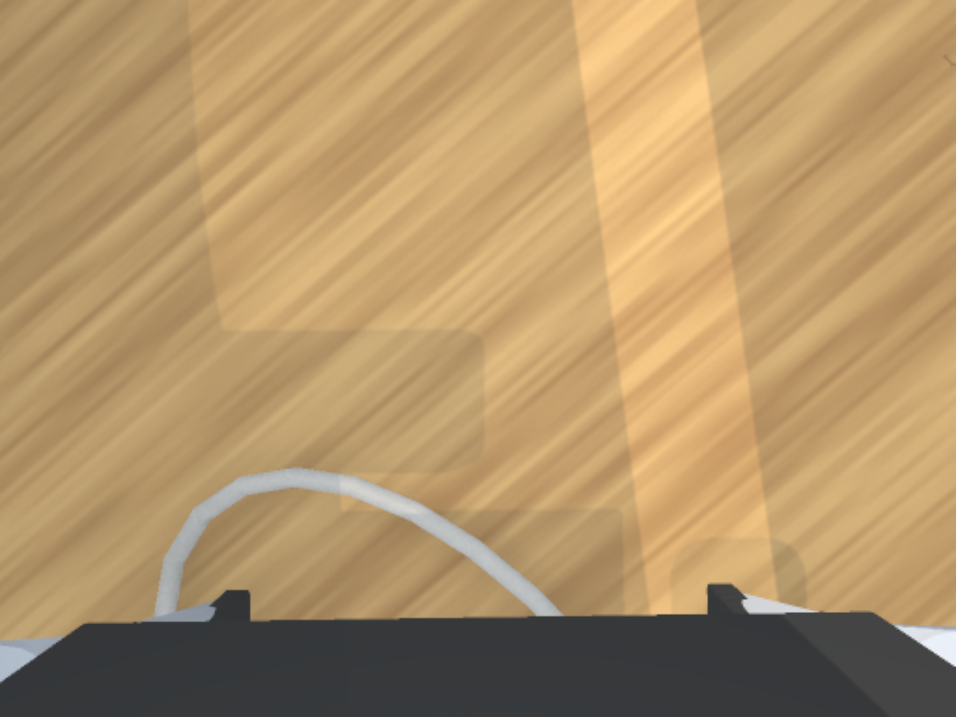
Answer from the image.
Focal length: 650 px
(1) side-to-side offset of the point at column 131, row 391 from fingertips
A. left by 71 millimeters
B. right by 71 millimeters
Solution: A
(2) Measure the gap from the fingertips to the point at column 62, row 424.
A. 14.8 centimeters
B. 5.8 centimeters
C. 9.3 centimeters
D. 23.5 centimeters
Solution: C
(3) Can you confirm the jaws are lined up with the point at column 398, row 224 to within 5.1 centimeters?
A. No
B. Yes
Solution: A
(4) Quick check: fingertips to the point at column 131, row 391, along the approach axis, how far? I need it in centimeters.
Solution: 0.7 centimeters
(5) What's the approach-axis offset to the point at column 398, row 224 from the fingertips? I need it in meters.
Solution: 0.005 meters
